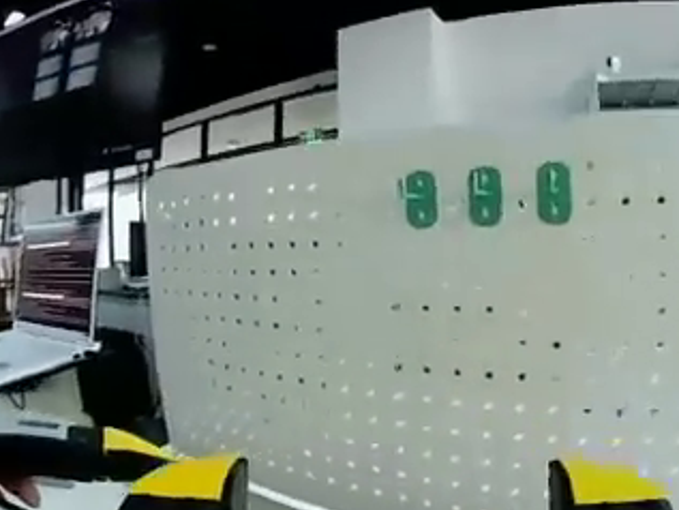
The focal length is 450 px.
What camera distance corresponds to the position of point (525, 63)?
8.279ft

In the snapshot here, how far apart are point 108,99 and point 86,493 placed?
58.6 cm

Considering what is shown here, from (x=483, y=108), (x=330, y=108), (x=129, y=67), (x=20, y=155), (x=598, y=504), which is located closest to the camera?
(x=598, y=504)

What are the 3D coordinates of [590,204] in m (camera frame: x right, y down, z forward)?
(0.172, -0.035, 0.279)

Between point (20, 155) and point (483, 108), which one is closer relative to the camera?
point (20, 155)

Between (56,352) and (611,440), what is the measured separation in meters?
0.796

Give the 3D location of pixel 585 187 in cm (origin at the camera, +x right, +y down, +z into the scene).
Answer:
(17.0, -4.7, 27.9)

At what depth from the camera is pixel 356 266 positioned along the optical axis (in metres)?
0.380

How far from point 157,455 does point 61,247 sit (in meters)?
0.720

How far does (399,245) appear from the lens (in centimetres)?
35.8

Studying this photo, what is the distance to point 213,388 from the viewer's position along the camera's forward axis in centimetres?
49.1

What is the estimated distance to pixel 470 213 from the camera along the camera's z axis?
0.326 metres

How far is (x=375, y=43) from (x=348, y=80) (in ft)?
1.053

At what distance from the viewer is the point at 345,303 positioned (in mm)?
387

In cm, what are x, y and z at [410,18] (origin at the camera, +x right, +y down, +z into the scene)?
(44.3, -158.8, 272.5)

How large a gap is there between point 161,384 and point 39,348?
0.343 metres

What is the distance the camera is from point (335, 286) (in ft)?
1.287

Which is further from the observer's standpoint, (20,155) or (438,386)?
(20,155)

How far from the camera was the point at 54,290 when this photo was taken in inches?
29.95

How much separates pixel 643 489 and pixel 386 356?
30.2cm

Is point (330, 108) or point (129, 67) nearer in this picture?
point (129, 67)

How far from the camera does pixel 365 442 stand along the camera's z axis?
0.386 m

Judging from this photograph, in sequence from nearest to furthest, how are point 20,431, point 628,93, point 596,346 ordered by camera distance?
1. point 20,431
2. point 596,346
3. point 628,93
